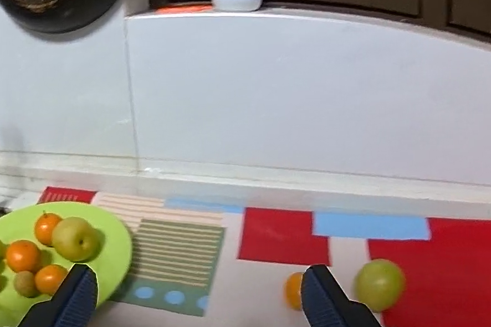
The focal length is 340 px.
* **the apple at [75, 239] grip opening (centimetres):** 5.1
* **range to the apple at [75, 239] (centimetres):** 33.6
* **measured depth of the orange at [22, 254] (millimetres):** 316
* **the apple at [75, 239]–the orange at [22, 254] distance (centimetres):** 6.1
